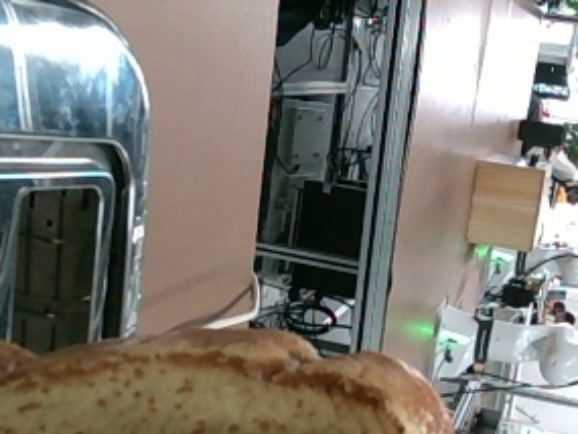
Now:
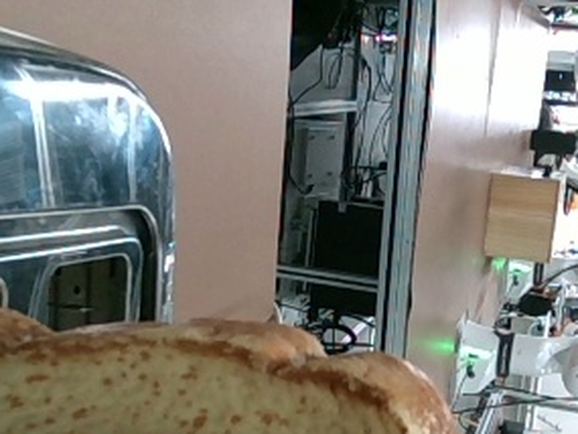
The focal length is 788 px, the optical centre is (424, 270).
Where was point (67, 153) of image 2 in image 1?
[43, 79]
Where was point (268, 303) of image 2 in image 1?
[246, 274]
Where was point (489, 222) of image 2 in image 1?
[473, 208]
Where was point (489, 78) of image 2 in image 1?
[478, 66]
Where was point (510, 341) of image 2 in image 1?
[489, 327]
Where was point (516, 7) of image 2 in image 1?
out of view
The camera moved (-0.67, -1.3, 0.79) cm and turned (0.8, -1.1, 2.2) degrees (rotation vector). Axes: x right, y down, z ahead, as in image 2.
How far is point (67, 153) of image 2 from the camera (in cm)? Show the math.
In image 1: (43, 79)
Lens distortion: small
Without the rotation = (43, 79) rotated by (-0.8, 1.1, -2.2) degrees = (56, 107)
Shift in y = 107 − 153 = -46 px
Pixels from centre = 107 − 270 = -163 px
Depth = (focal length × move down − pixels from centre × move ahead) / shift = (788 × (-1.3) − (-163) × 0.79) / (-46) = (-1024.4 − (-128.77)) / (-46) = -895.63 / (-46) = 19.5 cm
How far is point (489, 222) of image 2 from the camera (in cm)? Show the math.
In image 1: (473, 208)
Lens distortion: small
Without the rotation = (473, 208) rotated by (-0.8, 1.1, -2.2) degrees = (486, 217)
Shift in y = 217 − 222 = -5 px, too small to triangulate
Depth by eye ≈ 221.5 cm
